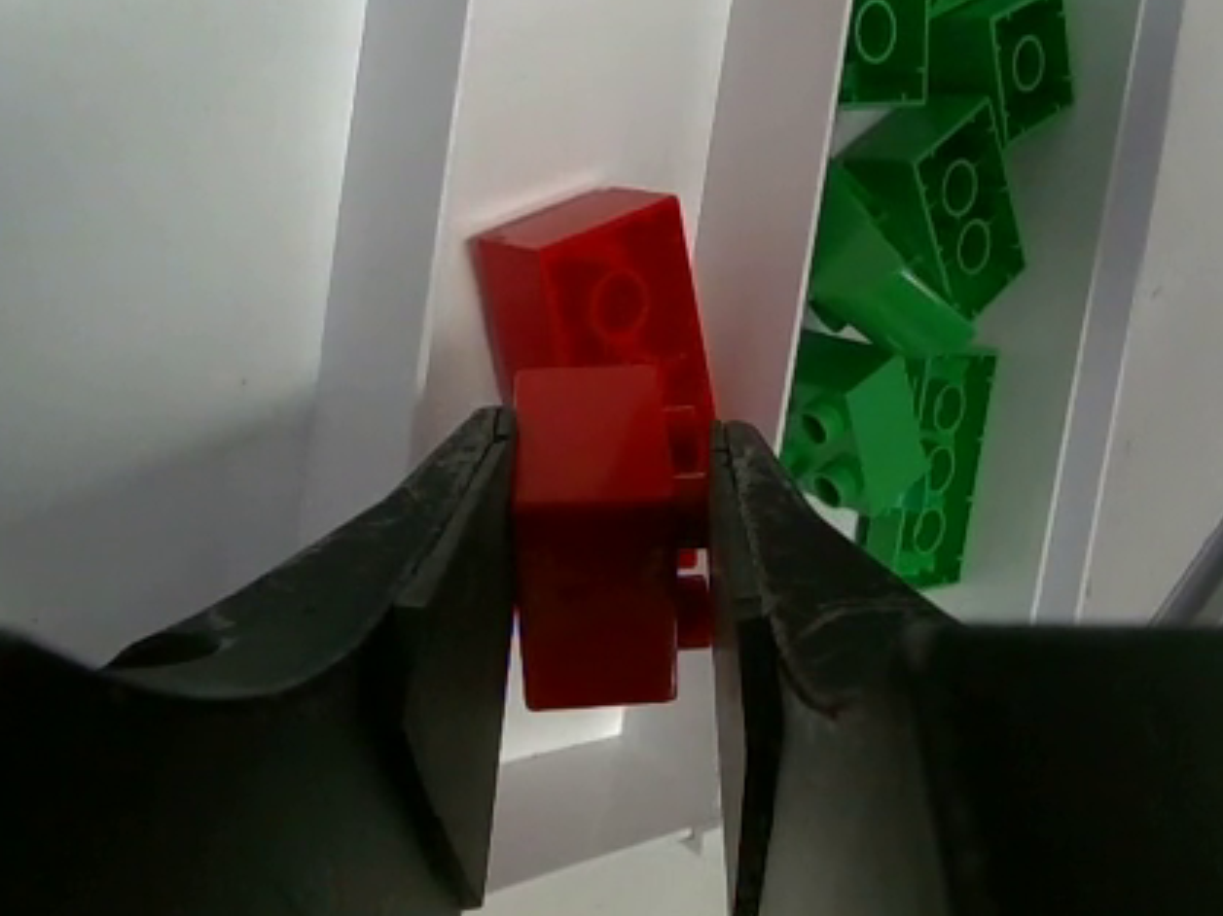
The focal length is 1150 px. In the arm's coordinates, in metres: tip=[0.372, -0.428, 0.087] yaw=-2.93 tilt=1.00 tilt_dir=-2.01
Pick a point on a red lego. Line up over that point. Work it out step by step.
Red lego: at (593, 479)
Where the gripper would land: (617, 443)
Offset right in the image ≈ -0.012 m
Offset up in the image ≈ 0.000 m
Image right, in the arm's axes = (cos(yaw), sin(yaw)) = (cos(-2.93), sin(-2.93)) = (-0.978, -0.210)
Image up, in the arm's axes = (-sin(yaw), cos(yaw)) = (0.210, -0.978)
Move = offset right * image right + offset up * image up = -0.012 * (-0.978, -0.210) + 0.000 * (0.210, -0.978) = (0.012, 0.003) m
Goal = tip + move = (0.372, -0.428) + (0.012, 0.003) = (0.384, -0.425) m
Length of the move = sqrt(0.012^2 + 0.003^2) = 0.012 m
Lined up to begin with (within 0.02 m)? 0.012 < 0.02, so yes
